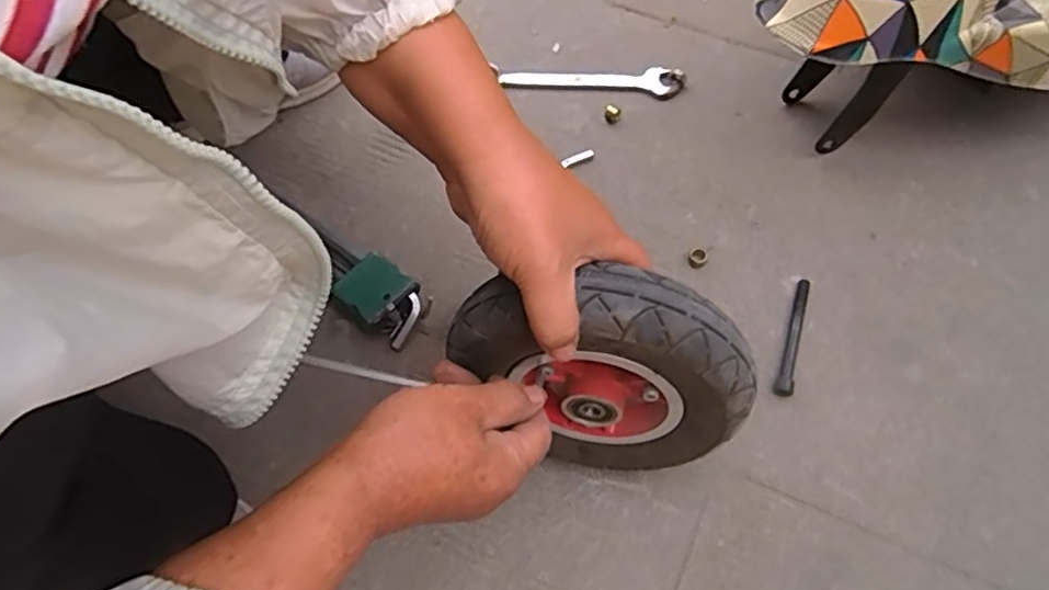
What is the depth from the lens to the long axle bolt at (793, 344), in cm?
51.4
